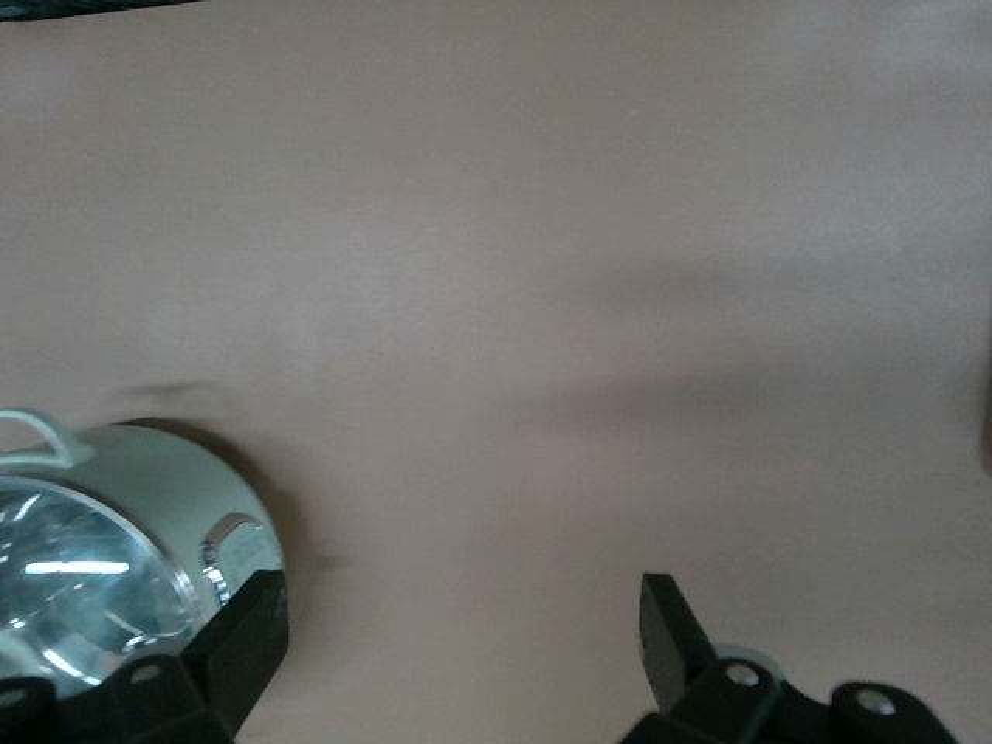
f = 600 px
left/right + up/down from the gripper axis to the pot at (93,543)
12.0 inches left and 3.6 inches down
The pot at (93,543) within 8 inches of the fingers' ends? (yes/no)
no
